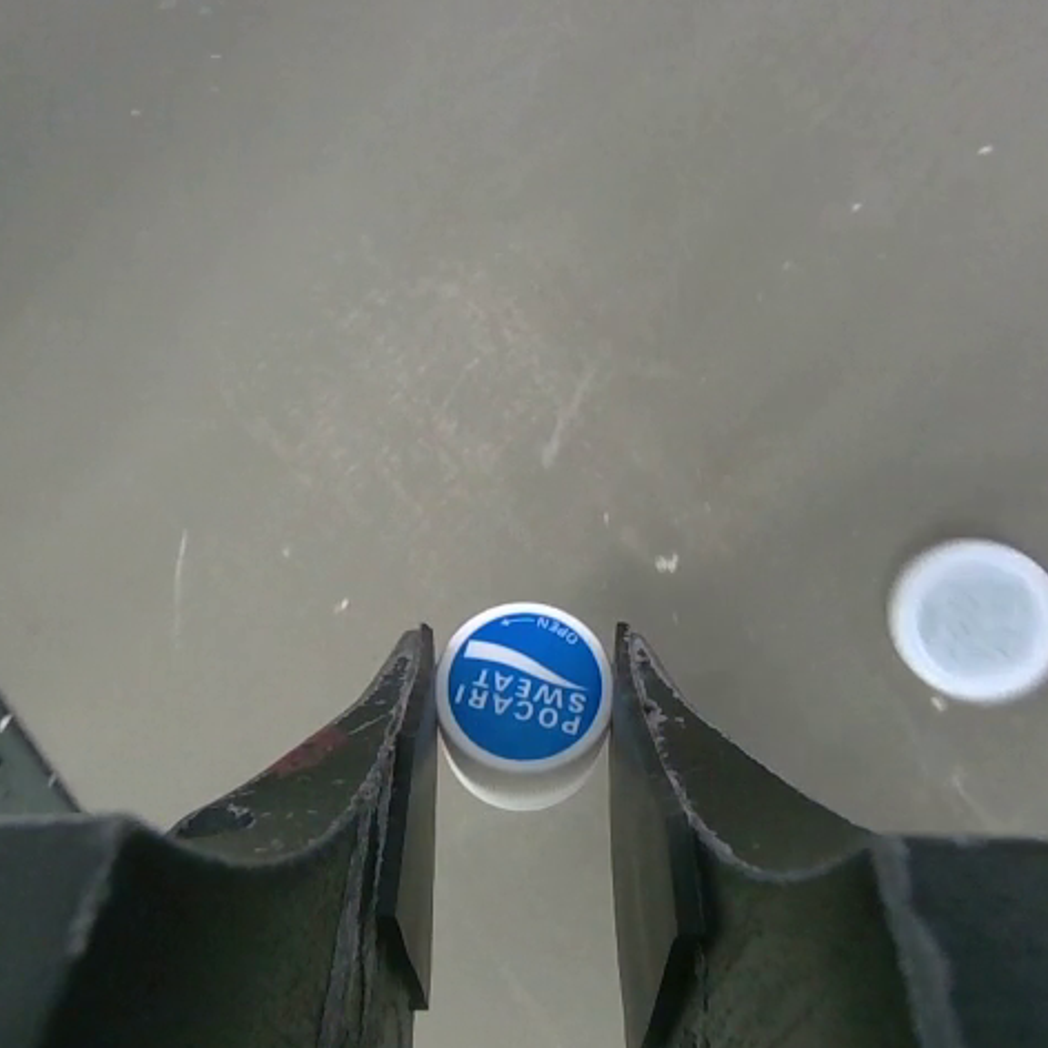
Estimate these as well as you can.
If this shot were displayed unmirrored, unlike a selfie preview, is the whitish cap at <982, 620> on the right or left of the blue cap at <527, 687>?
Right

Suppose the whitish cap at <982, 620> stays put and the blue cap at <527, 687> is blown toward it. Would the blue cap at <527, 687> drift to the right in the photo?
Yes

